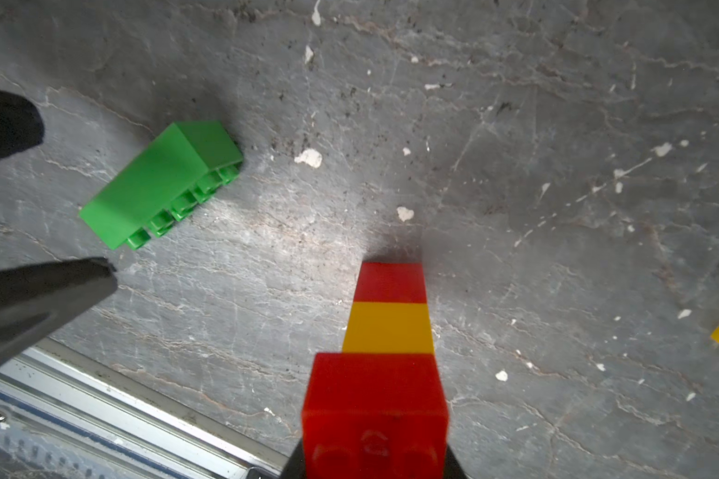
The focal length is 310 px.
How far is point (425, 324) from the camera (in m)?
0.12
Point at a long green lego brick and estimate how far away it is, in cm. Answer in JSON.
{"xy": [193, 158], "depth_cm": 11.9}
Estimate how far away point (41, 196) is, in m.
0.16
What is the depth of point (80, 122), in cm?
14.7
